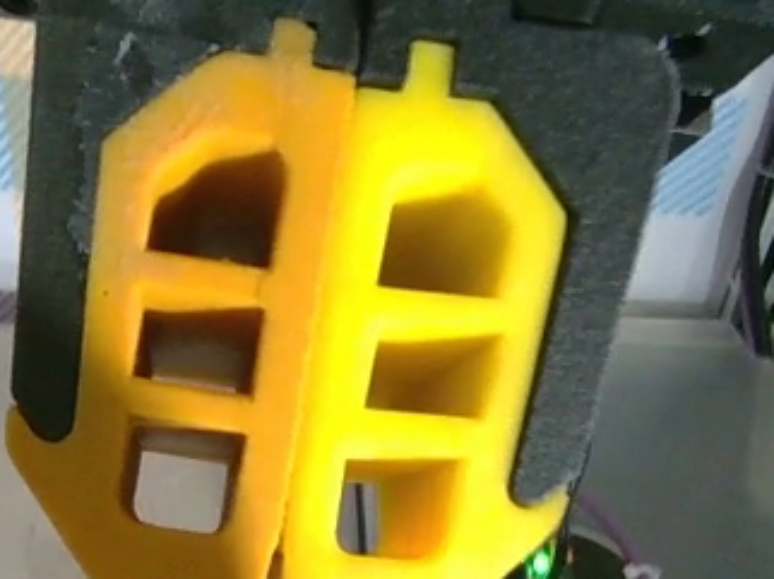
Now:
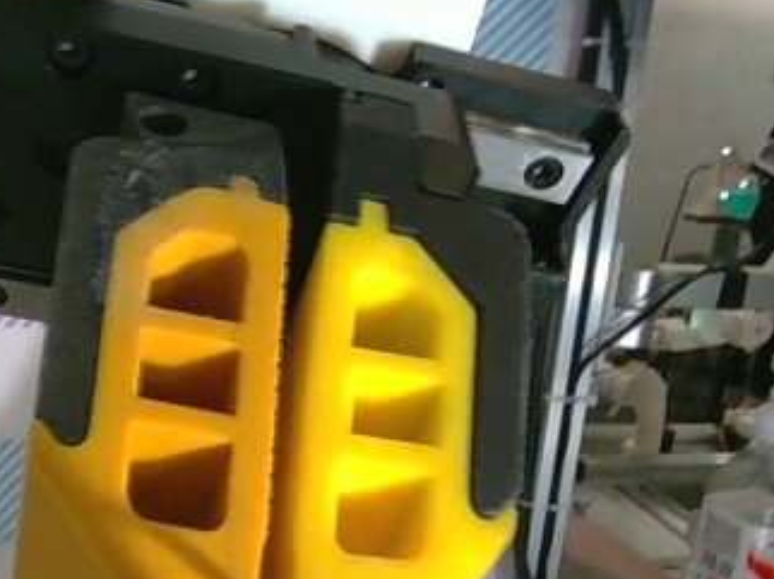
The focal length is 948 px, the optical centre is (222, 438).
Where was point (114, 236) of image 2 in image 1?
moved
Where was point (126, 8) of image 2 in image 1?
moved
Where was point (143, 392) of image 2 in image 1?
moved
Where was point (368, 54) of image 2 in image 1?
out of view
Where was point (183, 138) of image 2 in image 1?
moved
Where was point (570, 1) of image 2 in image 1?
out of view
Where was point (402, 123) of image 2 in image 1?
moved
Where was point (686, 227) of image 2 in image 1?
out of view
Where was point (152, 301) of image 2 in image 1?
moved
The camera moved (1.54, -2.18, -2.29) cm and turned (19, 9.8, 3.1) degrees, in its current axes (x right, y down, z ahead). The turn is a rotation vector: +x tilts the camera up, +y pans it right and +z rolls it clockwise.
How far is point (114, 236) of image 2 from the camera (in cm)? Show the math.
Match in image 1: it moved, so can't triangulate
Depth by eye ≈ 10.4 cm
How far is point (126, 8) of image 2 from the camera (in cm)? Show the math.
Match in image 1: it moved, so can't triangulate
Depth by eye ≈ 12.5 cm
